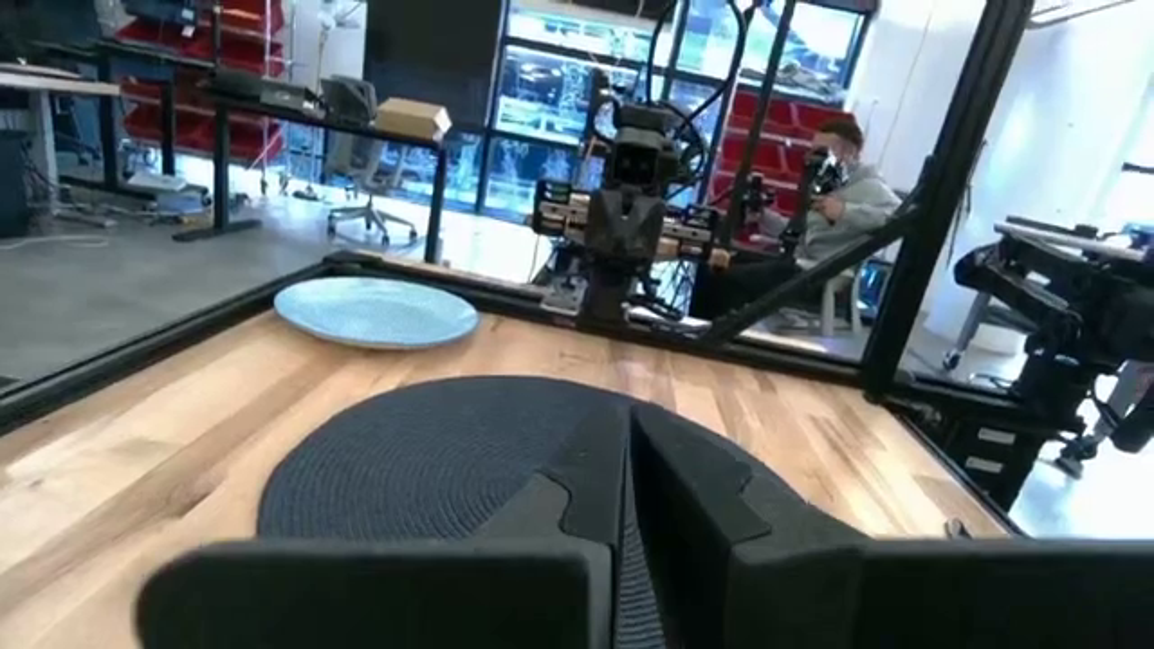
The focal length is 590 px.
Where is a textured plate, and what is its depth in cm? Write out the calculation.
Pixel: (379, 314)
Endpoints: (274, 307), (477, 319)
Apparent size = √((477 − 274)² + (319 − 307)²) = 203 px
Physical size ≈ 21.5 cm
Depth = focal length × physical size / apparent size = 590 × 21.5 / 203 = 62.5 cm
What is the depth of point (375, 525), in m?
0.345
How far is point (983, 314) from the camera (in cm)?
313.9
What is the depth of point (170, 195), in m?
3.476
